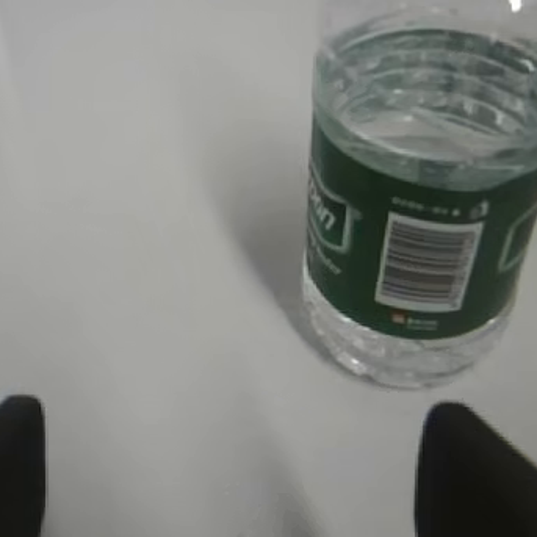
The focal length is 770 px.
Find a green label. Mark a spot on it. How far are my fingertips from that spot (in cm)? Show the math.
Where the fingertips would meet: pixel (238, 434), depth ≈ 12.0 cm
Green label: pixel (417, 260), depth ≈ 17.8 cm
Forward = object depth − fingertip depth = 17.8 − 12.0 = 5.8 cm
Right of the fingertips ≈ 4.2 cm
Down from the fingertips ≈ -2.5 cm
Straight-line distance = √(forward² + right² + down²) = √(5.8² + 4.2² + (-2.5)²) = 7.6 cm
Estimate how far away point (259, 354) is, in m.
0.230
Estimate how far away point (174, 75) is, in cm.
34.9
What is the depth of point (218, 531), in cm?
19.0
